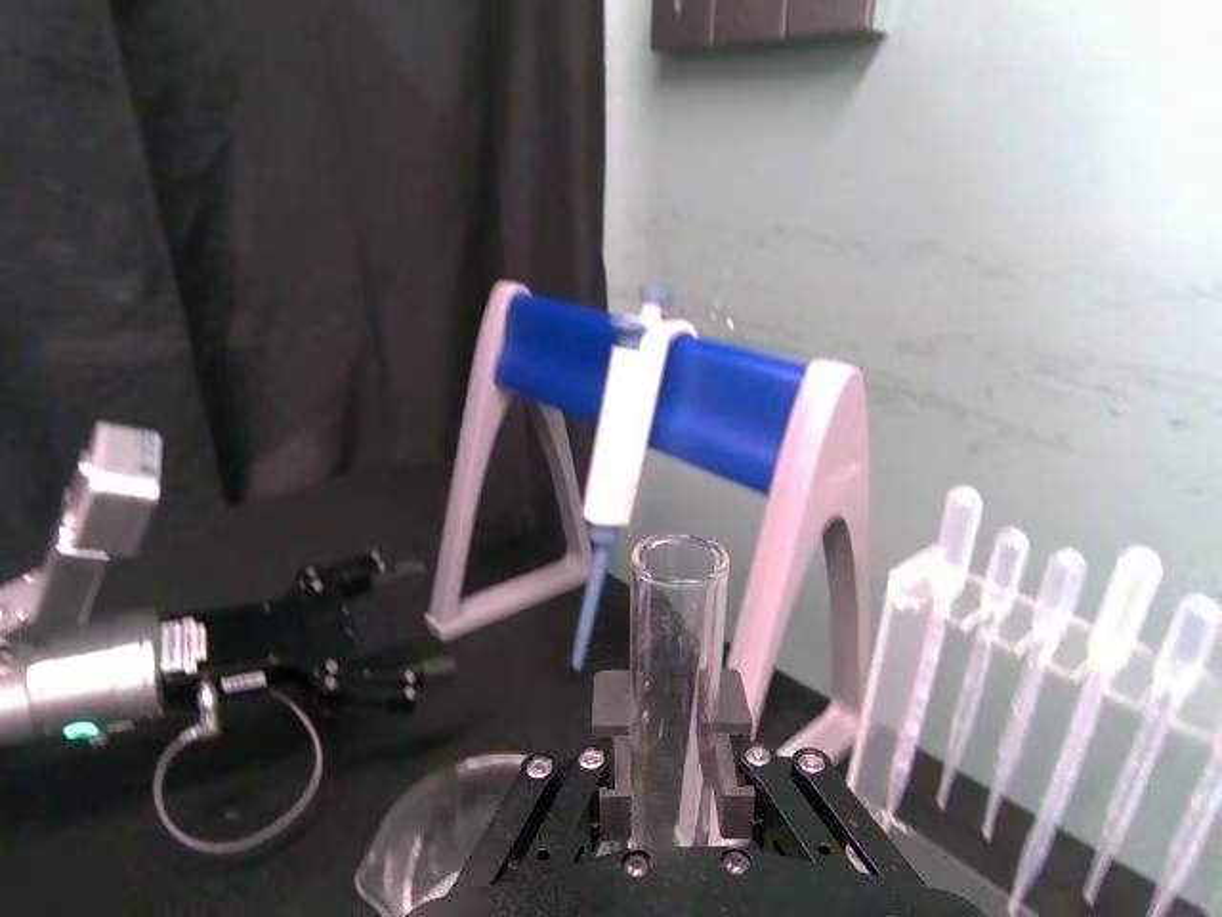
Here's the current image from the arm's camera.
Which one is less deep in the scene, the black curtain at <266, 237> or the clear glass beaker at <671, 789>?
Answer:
The clear glass beaker.
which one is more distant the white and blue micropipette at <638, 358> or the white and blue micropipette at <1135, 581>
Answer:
The white and blue micropipette at <638, 358>.
